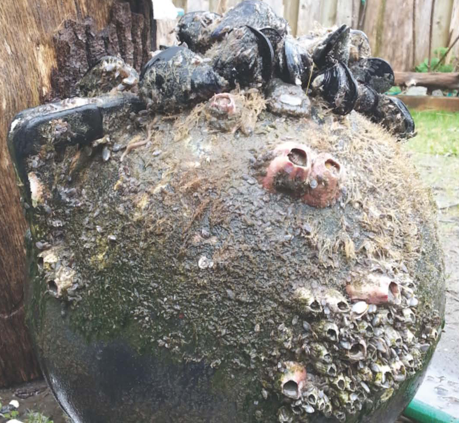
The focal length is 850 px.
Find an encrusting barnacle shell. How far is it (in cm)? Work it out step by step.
Pixel: (375, 290)
Edge pixels: (346, 287), (400, 291)
Span in the image = √((400 - 346)² + (291 - 287)²) = 54 px
Actual span ≈ 4.5 cm
Distance = focal length · actual span / span in the image = 850 · 4.5 / 54 = 70.8 cm
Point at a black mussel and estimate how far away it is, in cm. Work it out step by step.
Pixel: (178, 80)
Edge pixels: (138, 84), (223, 78)
Span in the image = √((223 - 138)² + (84 - 78)²) = 85 px
Actual span ≈ 7.5 cm
Distance = focal length · actual span / span in the image = 850 · 7.5 / 85 = 75.0 cm
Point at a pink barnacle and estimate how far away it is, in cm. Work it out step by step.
Pixel: (324, 181)
Edge pixels: (318, 206), (330, 155)
Span in the image = √((330 - 318)² + (206 - 155)²) = 52 px
Actual span ≈ 4.5 cm
Distance = focal length · actual span / span in the image = 850 · 4.5 / 52 = 73.6 cm
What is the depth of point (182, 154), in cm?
73.7
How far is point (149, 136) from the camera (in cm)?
75.9
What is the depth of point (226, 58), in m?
0.75
